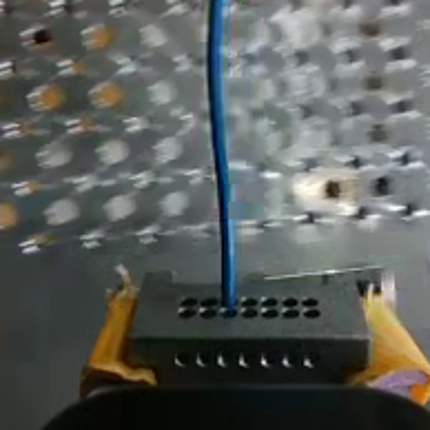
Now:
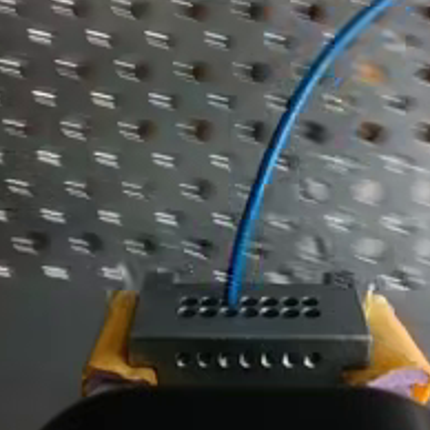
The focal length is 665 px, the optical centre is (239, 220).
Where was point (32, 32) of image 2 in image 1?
out of view
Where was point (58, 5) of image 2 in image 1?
out of view
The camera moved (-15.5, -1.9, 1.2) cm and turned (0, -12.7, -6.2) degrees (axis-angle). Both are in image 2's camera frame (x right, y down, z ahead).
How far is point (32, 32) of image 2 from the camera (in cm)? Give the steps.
Same point in image 1: out of view, so can't triangulate
Depth by eye: about 22.7 cm
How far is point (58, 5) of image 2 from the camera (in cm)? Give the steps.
Same point in image 1: out of view, so can't triangulate
Depth by eye: about 22.6 cm
